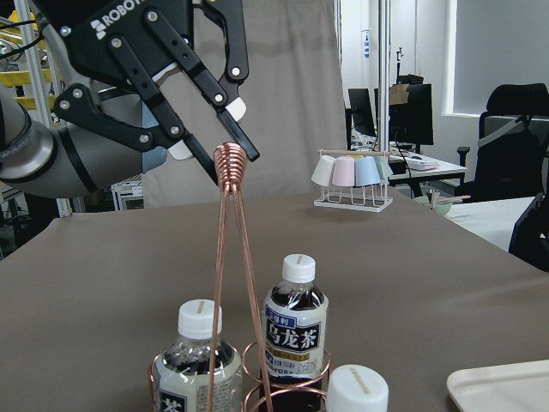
- For this image, determine the depth of the handle at pixel [230, 166]. Give it in m.
- 0.23 m
- For this image, determine the depth of pixel [119, 192]. Give it in m.
- 2.04 m
- For this image, determine the depth of pixel [205, 189]. Give it in m.
- 2.04 m
- For this image, determine the depth of pixel [200, 209]. Give it in m.
- 1.37 m
- For this image, determine the depth of pixel [170, 214]. Give it in m.
- 1.35 m
